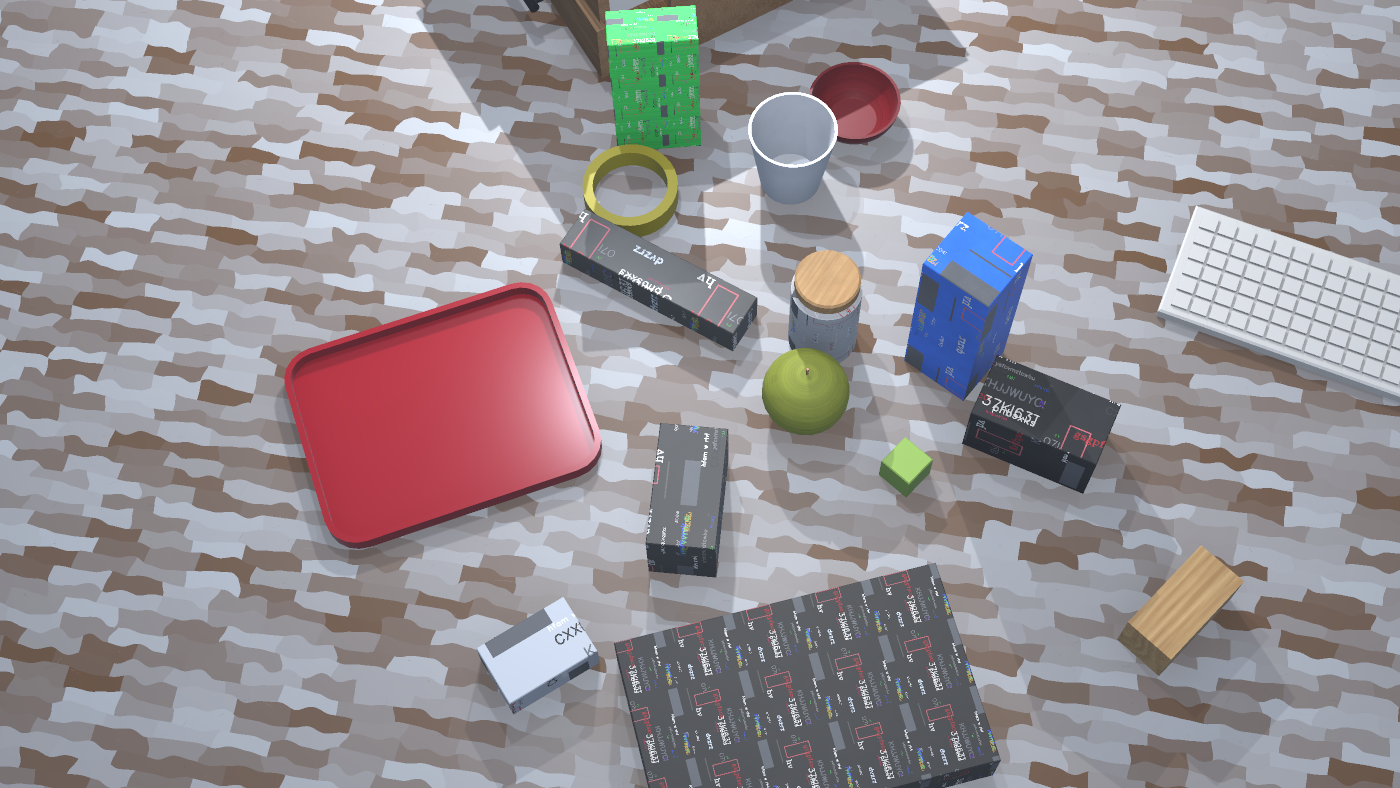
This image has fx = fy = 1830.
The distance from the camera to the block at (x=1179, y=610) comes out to 162 cm.
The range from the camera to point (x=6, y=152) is 190 cm.
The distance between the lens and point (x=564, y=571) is 169 cm.
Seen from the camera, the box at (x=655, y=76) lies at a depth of 177 cm.
